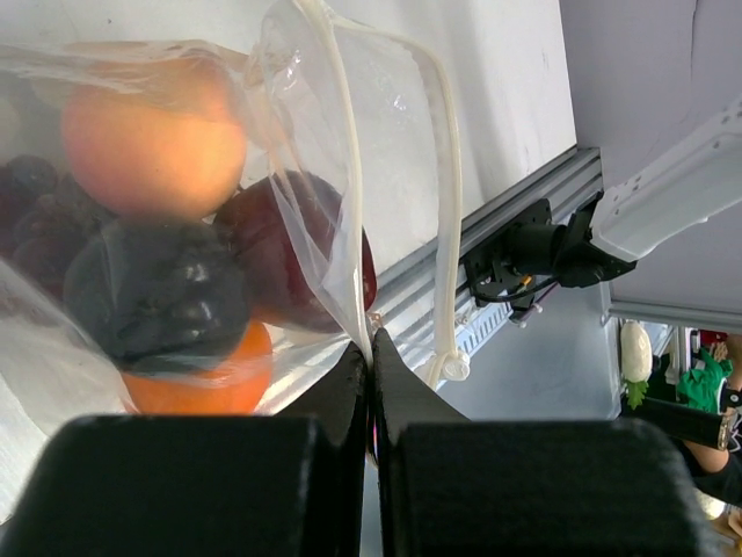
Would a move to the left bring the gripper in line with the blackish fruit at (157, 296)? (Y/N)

Y

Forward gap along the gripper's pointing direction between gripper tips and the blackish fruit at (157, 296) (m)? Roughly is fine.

~0.02 metres

